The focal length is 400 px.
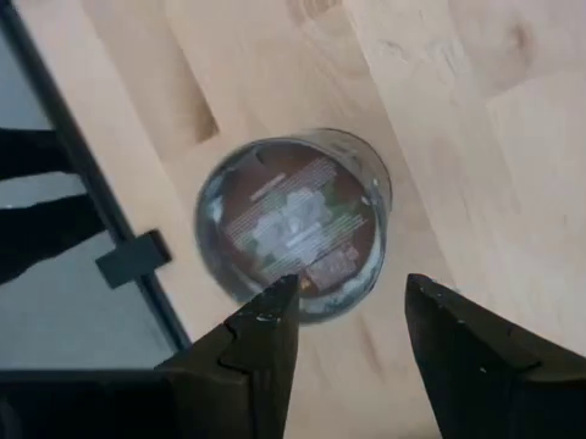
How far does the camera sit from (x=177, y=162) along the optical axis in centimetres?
26.9

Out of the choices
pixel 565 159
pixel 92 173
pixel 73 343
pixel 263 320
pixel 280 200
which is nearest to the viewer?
pixel 263 320

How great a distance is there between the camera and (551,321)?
0.223 metres

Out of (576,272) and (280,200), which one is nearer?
(280,200)

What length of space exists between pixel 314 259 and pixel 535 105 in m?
0.143

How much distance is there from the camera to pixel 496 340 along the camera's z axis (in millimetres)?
65

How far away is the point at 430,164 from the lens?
0.220 m

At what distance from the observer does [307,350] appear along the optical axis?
10.94 inches

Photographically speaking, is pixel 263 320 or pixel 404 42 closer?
pixel 263 320

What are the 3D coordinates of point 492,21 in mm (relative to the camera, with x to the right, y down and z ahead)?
(101, -100, 194)

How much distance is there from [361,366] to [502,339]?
21.8 centimetres

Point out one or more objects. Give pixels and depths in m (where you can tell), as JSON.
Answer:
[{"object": "black edge rail", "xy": [79, 159], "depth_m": 0.292}, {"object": "glass jar", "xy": [291, 226]}]

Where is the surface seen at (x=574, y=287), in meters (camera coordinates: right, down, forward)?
(0.160, 0.038, 0.214)

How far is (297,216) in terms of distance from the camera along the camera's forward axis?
160mm

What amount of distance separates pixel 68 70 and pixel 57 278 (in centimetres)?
134.8

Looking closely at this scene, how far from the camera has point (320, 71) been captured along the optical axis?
0.740 feet

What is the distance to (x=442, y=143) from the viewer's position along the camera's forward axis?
0.216 m

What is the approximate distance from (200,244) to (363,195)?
7.3 cm
